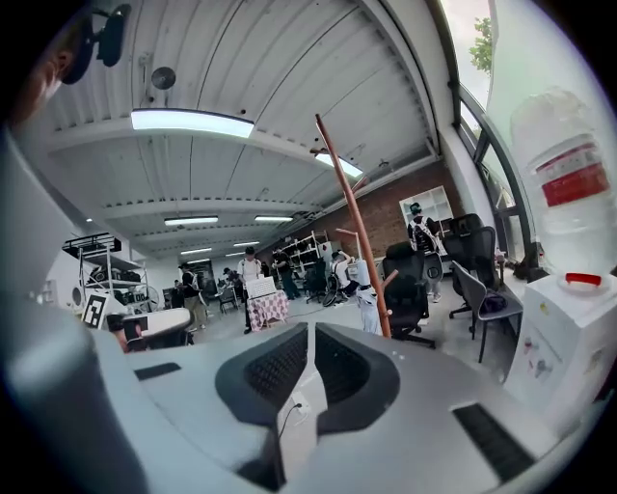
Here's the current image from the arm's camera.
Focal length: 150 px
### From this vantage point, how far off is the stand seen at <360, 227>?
roughly 532 millimetres

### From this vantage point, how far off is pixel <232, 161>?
roughly 1973 millimetres

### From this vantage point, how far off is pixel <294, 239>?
roughly 5626 millimetres

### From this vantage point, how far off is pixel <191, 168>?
roughly 1745 millimetres

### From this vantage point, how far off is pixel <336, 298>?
roughly 3507 millimetres

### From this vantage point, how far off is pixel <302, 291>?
roughly 5378 millimetres

